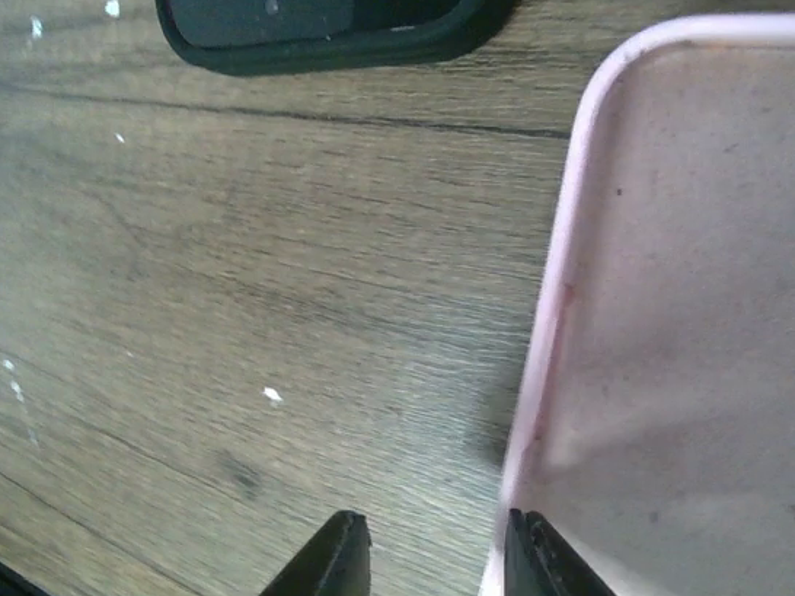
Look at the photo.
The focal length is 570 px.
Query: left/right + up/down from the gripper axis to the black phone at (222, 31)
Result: left 4.2cm, then up 8.0cm
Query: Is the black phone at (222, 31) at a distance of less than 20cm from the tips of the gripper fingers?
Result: yes
